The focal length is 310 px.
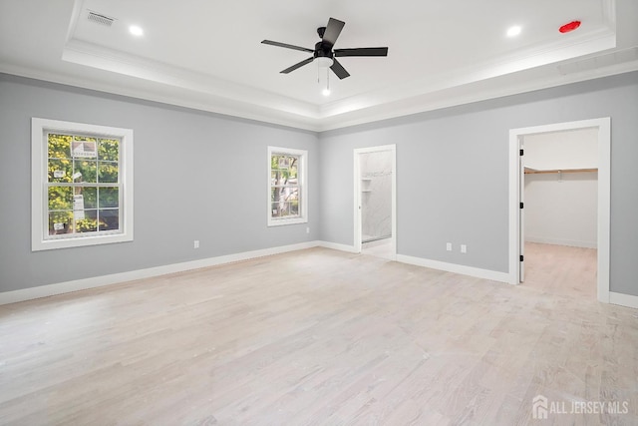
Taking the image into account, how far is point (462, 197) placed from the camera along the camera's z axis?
4.75 meters

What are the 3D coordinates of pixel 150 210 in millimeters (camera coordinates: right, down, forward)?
(-2478, -44, 4590)

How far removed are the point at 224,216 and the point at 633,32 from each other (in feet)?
17.9

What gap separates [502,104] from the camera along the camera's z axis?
14.1 ft

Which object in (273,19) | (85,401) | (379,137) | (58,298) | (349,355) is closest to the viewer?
(85,401)

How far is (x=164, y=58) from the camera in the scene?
3.86 meters

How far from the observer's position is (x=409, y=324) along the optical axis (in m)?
2.97

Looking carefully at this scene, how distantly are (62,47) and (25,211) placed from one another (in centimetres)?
192

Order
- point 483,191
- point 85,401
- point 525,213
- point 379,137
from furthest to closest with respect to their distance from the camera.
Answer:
1. point 525,213
2. point 379,137
3. point 483,191
4. point 85,401

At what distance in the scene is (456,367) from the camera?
224cm

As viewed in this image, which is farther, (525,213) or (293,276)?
(525,213)

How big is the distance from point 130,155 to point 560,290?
5963mm

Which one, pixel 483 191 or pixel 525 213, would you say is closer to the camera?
pixel 483 191

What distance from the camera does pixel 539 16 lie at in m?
2.93

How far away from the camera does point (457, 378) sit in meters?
2.11

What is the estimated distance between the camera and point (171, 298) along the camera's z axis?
3.68 meters

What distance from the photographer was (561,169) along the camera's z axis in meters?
6.86

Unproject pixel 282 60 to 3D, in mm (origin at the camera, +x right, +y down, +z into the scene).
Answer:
(-460, -1926, 3953)

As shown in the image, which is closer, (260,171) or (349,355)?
(349,355)

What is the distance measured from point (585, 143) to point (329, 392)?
7782 mm

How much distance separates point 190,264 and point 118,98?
2.60 m

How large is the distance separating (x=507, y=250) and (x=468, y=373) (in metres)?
2.70

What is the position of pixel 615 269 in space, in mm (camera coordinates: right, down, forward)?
(3325, 637, 3510)
